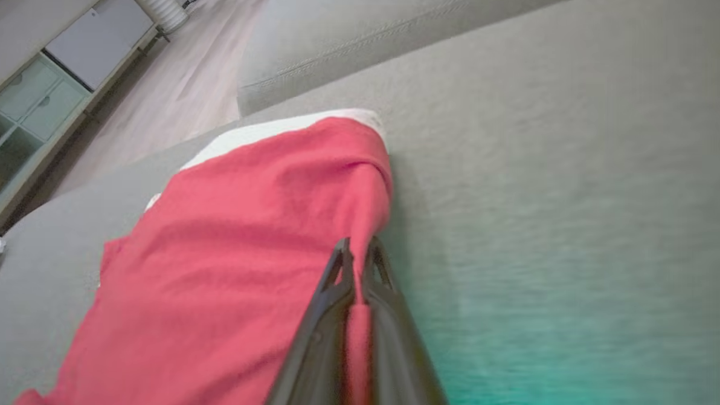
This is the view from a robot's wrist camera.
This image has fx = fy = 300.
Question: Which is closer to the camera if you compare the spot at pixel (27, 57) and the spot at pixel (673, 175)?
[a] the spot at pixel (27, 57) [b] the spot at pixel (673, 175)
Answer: b

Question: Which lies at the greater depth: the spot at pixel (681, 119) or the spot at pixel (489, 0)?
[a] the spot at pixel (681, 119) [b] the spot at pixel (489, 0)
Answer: b

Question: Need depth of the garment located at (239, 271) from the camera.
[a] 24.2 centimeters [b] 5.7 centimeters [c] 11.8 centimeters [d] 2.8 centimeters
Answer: c

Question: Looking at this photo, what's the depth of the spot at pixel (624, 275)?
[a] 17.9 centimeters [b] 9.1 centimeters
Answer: b

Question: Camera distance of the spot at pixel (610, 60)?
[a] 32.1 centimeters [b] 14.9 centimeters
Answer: b

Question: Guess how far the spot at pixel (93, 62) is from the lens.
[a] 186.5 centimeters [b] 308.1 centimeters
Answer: a

